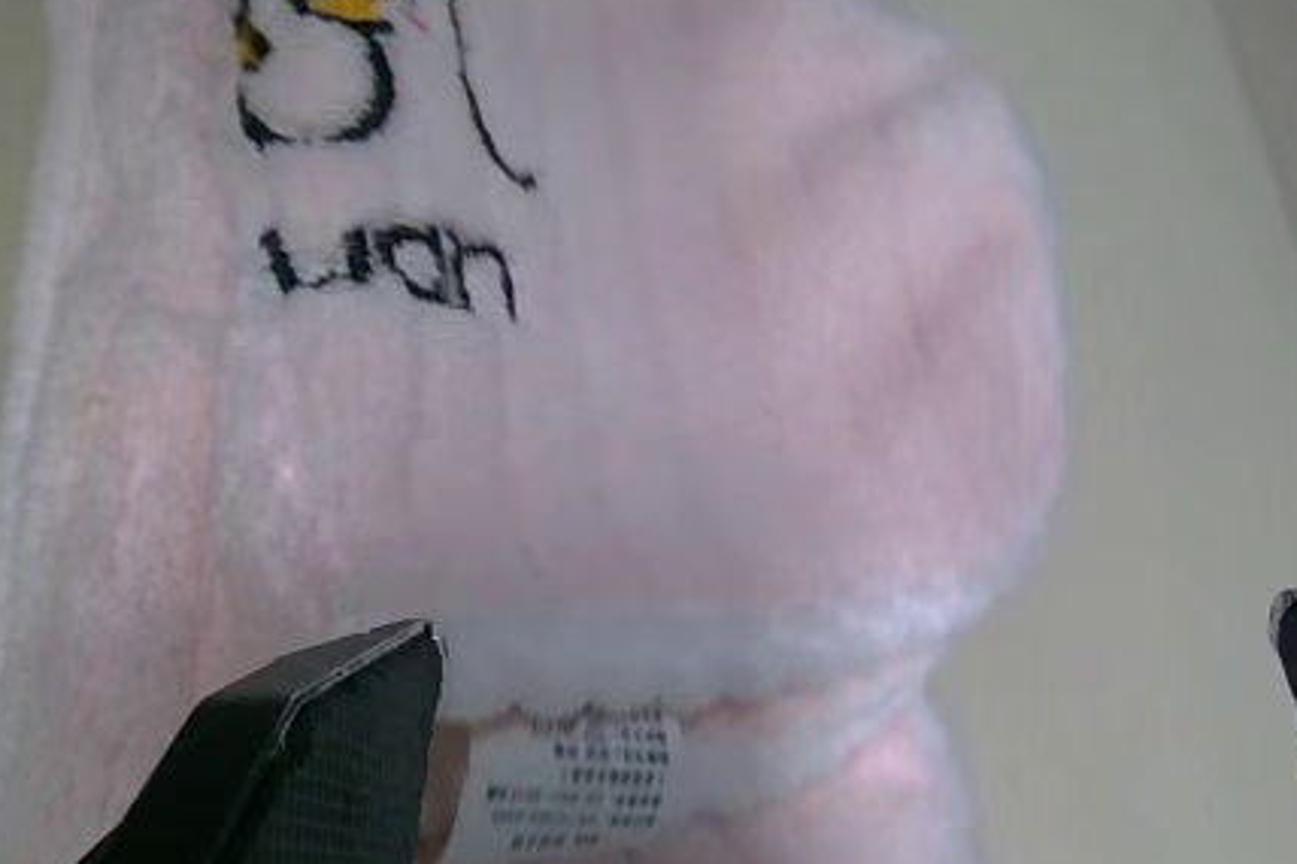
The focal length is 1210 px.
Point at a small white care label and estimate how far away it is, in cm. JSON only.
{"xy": [580, 783], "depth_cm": 13.2}
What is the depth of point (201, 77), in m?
0.131
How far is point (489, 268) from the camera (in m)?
0.142
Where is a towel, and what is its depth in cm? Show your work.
Pixel: (531, 268)
Edge pixels: (6, 397), (1046, 506)
Span in pixels = √((1046 - 6)² + (506 - 397)²) = 1046 px
True span ≈ 12.1 cm
Depth = focal length · true span / span in pixels = 1210 · 12.1 / 1046 = 14.0 cm
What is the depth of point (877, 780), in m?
0.175
